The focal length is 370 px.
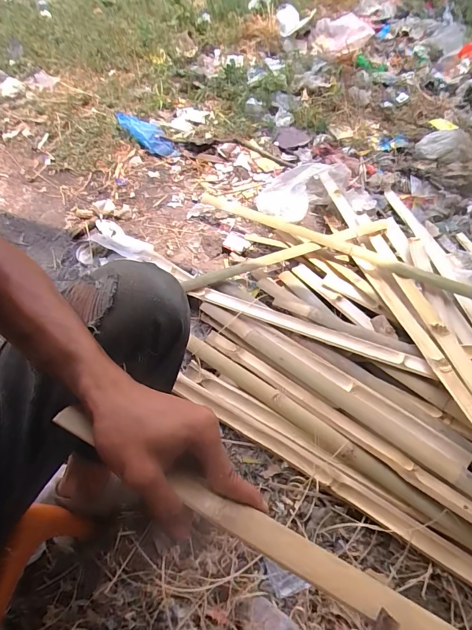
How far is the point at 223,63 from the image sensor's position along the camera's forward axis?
154.5 centimetres

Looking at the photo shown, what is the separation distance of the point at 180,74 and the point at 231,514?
1698 millimetres

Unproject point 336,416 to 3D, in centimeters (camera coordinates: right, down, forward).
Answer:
(20.2, 20.5, 74.5)

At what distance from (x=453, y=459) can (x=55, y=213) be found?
3.825 feet

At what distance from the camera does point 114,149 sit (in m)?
1.271

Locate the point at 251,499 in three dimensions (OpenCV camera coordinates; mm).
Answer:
(12, 145, 290)

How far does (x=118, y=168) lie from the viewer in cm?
122.7

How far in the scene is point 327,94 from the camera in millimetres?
1514

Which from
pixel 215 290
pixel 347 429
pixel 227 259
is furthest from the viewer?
pixel 227 259

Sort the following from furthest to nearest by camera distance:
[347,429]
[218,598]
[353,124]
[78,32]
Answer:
1. [78,32]
2. [353,124]
3. [347,429]
4. [218,598]

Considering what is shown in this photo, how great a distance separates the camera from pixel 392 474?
2.225 feet

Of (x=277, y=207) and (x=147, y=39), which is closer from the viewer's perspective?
(x=277, y=207)

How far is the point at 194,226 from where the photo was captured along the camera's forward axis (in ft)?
3.688

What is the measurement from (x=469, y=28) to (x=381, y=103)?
3.766 feet

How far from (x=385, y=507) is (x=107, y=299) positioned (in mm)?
617

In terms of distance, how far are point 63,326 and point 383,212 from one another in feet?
3.821

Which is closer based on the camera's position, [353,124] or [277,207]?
[277,207]

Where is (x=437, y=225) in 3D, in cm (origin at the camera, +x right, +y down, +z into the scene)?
(67.3, -29.9, 123.1)

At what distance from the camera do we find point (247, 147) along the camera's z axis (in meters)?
1.348

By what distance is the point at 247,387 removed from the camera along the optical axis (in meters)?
0.806

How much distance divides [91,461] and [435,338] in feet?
2.295

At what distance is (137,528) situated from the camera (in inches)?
26.24

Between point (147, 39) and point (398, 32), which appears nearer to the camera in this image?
point (147, 39)
